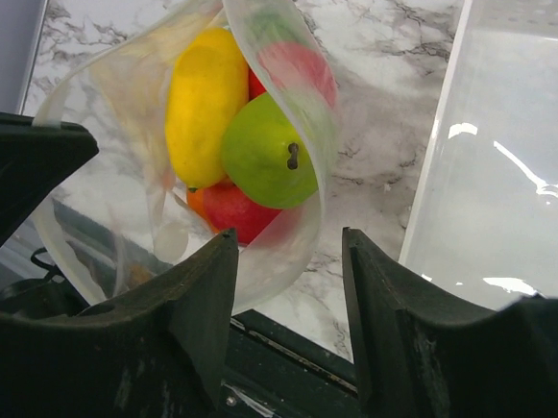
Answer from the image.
Which image direction, right or left, takes a centred tool toward the white basket @ <511, 216>?

Right

Sliding the white basket @ <511, 216> straight sideways out of the frame, which way is the longer trip, left or right?

Left

